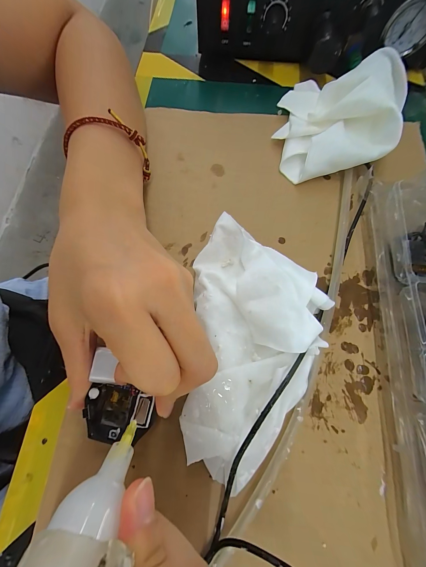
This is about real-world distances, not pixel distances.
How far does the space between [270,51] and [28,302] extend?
1.395ft

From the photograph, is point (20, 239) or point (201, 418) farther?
point (20, 239)

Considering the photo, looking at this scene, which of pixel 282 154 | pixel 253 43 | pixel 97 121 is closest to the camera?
pixel 97 121

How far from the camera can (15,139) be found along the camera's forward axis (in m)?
1.036

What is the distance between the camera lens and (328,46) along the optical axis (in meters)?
0.202

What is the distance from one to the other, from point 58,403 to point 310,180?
0.254 m

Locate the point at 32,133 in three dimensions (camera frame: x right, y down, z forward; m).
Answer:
(-0.899, -0.745, 1.117)

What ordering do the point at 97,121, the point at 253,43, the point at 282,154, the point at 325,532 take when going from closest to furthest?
the point at 325,532
the point at 97,121
the point at 282,154
the point at 253,43

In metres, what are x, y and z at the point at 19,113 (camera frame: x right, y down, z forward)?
(-0.871, -0.764, 1.009)

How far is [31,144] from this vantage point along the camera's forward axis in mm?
1129

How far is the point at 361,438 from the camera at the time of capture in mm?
137

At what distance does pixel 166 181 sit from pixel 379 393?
0.732 ft

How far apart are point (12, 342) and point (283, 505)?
1.051 feet

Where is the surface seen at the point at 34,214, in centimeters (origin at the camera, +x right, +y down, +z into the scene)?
(-82.7, -31.9, 104.2)

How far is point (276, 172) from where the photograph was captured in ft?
0.643

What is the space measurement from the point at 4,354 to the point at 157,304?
0.908ft

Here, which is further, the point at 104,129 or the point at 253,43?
the point at 253,43

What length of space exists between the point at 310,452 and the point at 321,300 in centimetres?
9.2

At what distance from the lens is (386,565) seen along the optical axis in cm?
11.9

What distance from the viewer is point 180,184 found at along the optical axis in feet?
0.638

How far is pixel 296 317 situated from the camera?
0.425 ft

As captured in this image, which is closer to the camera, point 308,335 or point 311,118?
point 308,335

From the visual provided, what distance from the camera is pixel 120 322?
8.7 centimetres
